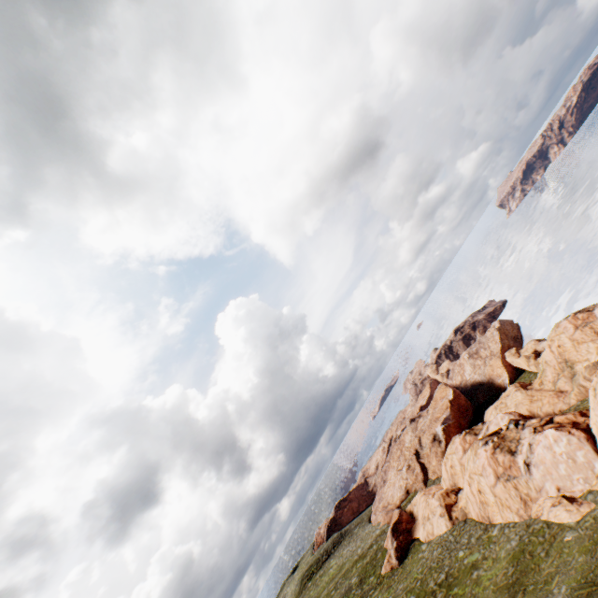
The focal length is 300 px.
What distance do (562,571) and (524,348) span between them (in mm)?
60672

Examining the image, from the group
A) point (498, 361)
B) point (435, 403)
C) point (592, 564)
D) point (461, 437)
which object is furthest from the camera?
point (435, 403)

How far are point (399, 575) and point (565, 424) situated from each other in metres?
30.4

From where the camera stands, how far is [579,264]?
76.9 m

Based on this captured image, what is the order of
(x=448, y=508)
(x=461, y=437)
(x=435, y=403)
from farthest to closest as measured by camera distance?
(x=435, y=403) → (x=461, y=437) → (x=448, y=508)

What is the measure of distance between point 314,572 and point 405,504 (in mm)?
29937

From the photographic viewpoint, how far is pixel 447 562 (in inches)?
1293

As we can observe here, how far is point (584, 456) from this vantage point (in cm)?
2567

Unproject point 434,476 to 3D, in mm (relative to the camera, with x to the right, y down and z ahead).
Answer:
(28006, 36475, 61594)

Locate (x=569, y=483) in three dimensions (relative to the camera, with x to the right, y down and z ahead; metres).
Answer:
(23.90, 16.31, 26.42)

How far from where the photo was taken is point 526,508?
95.0 feet

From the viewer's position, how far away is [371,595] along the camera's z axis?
41.5 metres

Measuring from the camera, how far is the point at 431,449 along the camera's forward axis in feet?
212

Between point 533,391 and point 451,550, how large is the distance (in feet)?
96.2

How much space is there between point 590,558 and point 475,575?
42.6 ft

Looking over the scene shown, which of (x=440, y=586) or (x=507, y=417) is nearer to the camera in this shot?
(x=440, y=586)

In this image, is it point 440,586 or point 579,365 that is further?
point 579,365

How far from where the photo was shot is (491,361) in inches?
3059

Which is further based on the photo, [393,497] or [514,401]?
[393,497]

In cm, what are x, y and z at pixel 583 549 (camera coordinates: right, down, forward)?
(1912, 1686, 2009)

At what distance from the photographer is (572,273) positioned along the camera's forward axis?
78000mm

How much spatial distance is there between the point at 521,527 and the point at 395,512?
1371 inches

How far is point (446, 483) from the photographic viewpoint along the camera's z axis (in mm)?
48812
